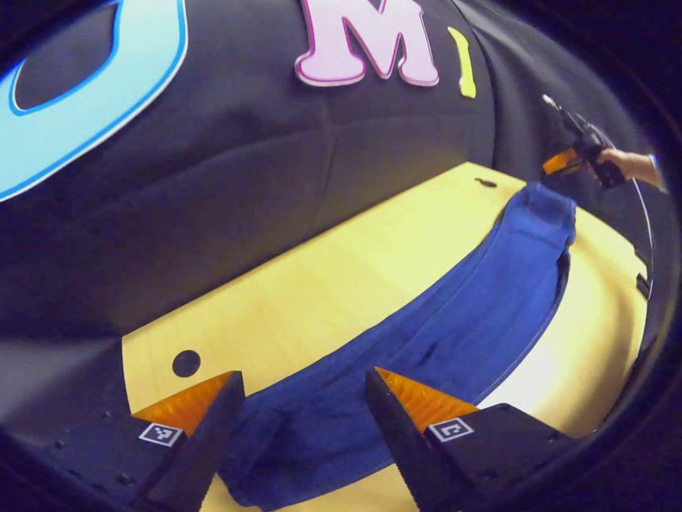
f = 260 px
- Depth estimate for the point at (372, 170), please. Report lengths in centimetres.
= 42.1
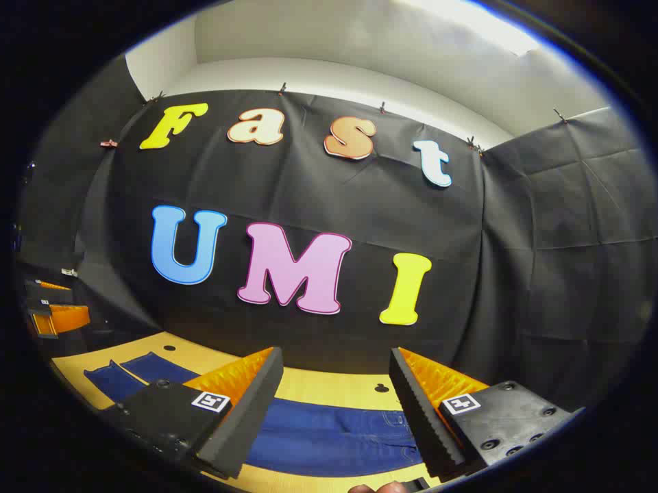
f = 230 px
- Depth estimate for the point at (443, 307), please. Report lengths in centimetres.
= 73.3
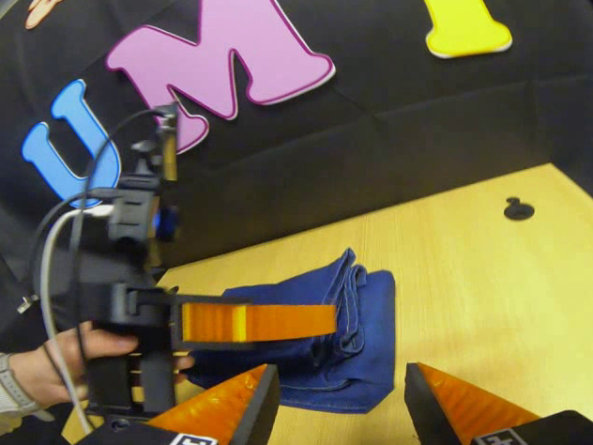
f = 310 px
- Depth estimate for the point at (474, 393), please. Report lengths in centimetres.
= 8.9
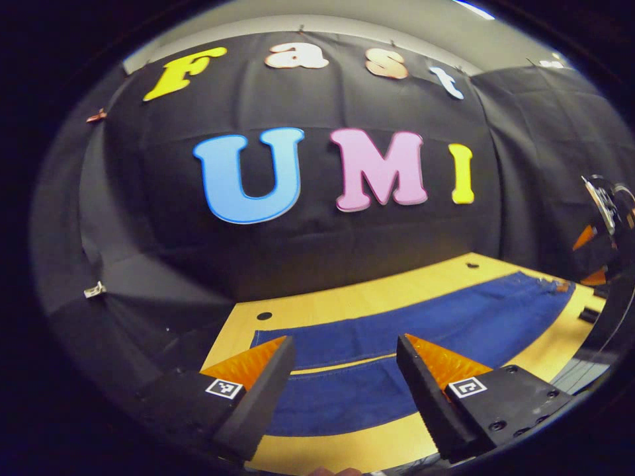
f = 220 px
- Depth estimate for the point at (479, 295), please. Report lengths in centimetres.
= 46.5
